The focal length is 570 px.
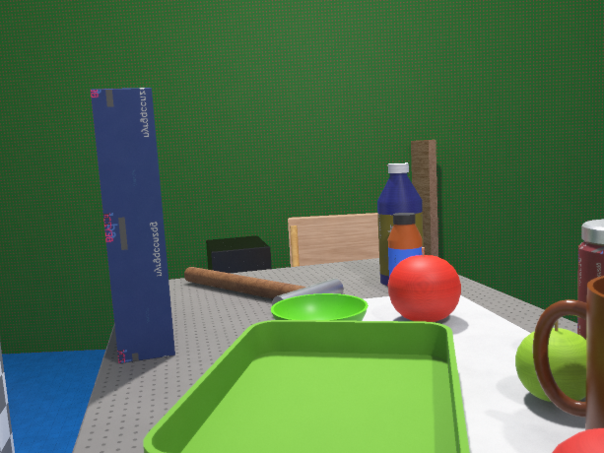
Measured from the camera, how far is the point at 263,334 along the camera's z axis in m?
0.57

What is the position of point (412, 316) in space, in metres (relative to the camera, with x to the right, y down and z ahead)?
(0.123, 0.101, 0.634)

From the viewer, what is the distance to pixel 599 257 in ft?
1.47

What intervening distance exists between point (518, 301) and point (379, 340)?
0.26m

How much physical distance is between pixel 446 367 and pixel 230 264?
204.9 cm

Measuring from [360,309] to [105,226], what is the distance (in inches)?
11.27

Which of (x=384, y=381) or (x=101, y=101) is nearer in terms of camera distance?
(x=384, y=381)

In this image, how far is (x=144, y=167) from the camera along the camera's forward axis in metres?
0.56

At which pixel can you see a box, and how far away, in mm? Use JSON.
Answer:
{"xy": [133, 222], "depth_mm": 566}

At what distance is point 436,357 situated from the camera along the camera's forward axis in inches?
21.15

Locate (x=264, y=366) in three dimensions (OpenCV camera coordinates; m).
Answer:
(-0.036, 0.134, 0.539)

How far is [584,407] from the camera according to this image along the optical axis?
368 millimetres

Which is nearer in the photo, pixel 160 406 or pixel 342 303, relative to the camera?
pixel 160 406

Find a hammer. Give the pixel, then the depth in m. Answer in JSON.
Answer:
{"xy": [259, 285], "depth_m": 0.793}

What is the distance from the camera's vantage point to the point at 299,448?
38.9cm

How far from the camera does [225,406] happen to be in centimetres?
46.0

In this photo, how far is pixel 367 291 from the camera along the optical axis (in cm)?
81.3

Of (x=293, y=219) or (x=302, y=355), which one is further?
(x=293, y=219)

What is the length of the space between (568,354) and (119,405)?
0.36 meters

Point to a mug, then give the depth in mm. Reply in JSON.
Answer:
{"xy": [596, 354], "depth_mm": 330}
